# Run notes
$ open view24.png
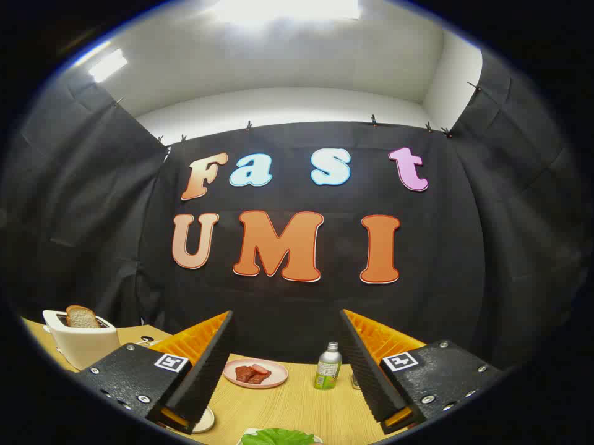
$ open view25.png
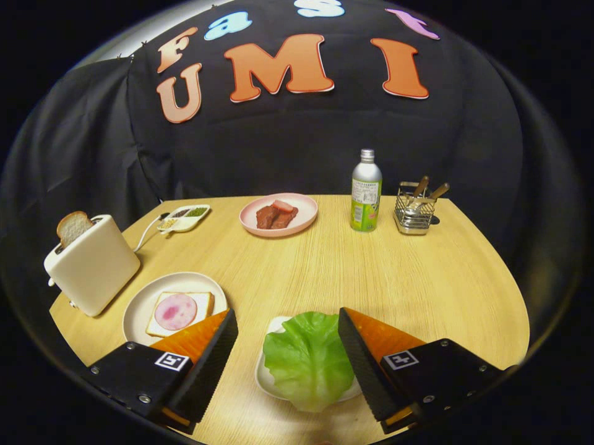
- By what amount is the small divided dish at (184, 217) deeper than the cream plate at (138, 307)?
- Relative to the cream plate at (138, 307), the small divided dish at (184, 217) is further back by 33.6 cm.
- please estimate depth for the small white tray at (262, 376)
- The distance from the camera to the small white tray at (262, 376) is 15.9 cm.
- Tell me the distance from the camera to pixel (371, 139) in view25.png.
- The camera depth at pixel (371, 139) in view25.png is 56.1 cm.
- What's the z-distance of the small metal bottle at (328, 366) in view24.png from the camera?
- The small metal bottle at (328, 366) in view24.png has a depth from the camera of 35.9 cm.
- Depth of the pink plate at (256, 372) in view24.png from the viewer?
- The photo places the pink plate at (256, 372) in view24.png at a depth of 42.5 cm.
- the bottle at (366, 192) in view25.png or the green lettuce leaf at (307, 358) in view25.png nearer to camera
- Weighing the bottle at (366, 192) in view25.png against the green lettuce leaf at (307, 358) in view25.png for camera distance, the nearer is the green lettuce leaf.
